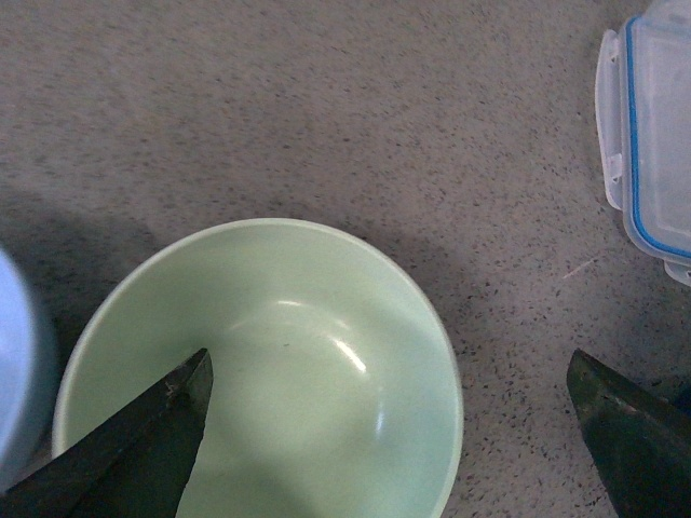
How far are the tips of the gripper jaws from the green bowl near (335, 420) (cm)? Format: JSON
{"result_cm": 9.6}
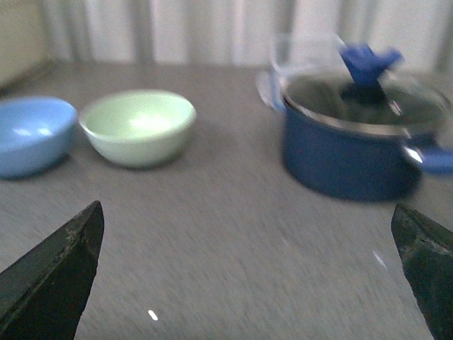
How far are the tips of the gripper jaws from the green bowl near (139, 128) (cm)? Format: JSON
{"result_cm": 39.9}
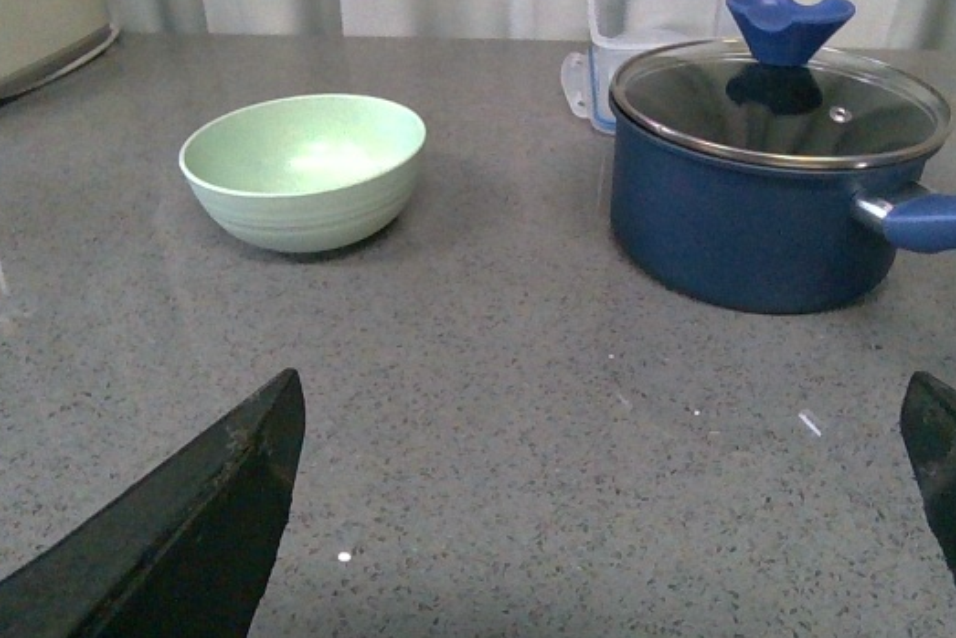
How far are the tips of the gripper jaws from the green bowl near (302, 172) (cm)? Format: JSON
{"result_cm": 39.6}
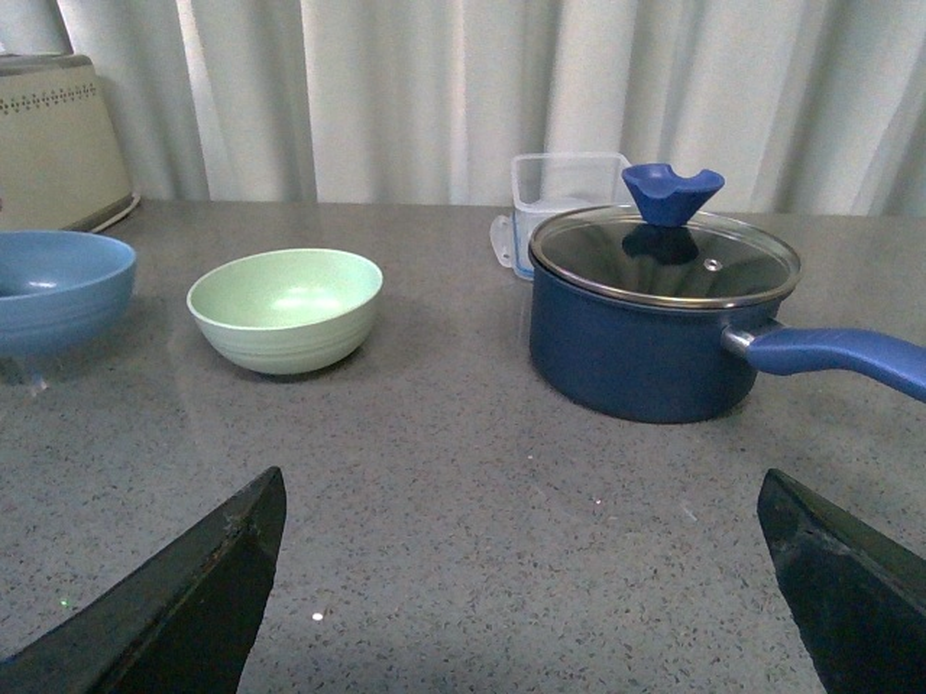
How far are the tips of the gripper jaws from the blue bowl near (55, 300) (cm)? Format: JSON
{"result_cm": 36.6}
